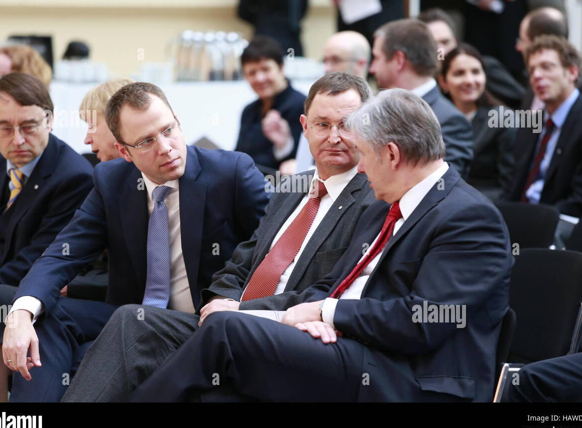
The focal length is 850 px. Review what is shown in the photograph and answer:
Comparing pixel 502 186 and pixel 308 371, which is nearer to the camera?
pixel 308 371

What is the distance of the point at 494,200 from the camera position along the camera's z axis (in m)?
4.45

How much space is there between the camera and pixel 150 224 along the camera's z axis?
2.99 m

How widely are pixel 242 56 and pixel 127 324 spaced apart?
289cm

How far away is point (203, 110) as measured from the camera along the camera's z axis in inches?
221

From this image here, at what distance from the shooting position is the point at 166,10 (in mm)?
7874

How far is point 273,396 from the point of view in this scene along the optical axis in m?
2.29

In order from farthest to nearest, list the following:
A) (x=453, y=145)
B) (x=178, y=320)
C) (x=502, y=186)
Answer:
(x=502, y=186) > (x=453, y=145) > (x=178, y=320)

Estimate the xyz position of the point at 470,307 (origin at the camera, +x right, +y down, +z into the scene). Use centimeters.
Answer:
(48, 25, 226)

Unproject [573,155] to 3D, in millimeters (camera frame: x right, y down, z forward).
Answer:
(1354, -279, 4095)

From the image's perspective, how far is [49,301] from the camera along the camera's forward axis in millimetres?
2805

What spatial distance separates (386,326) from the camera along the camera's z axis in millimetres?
2260

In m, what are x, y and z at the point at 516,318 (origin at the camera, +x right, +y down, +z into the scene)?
(0.76, 0.35, 2.88)

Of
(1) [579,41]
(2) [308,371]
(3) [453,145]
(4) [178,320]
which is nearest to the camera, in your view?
(2) [308,371]

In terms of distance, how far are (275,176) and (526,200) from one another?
1303 mm

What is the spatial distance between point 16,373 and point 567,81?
9.76 feet

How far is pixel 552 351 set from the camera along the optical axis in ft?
9.19

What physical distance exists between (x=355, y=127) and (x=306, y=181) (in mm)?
571

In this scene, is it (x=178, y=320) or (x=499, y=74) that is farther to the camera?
(x=499, y=74)

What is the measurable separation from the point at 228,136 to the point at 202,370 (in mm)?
3577

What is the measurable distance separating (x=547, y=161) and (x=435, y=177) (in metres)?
2.12

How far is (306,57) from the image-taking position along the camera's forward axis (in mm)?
7826
